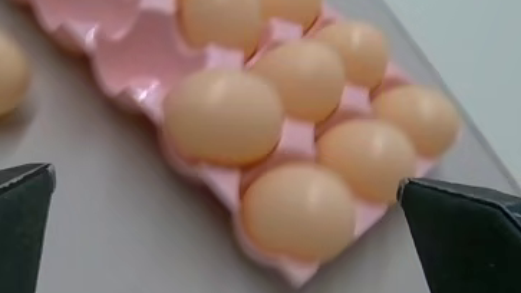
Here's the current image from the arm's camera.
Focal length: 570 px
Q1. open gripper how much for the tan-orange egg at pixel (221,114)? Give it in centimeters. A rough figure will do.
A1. 5 cm.

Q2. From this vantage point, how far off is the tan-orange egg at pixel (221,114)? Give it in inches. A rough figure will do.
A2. 8 in.

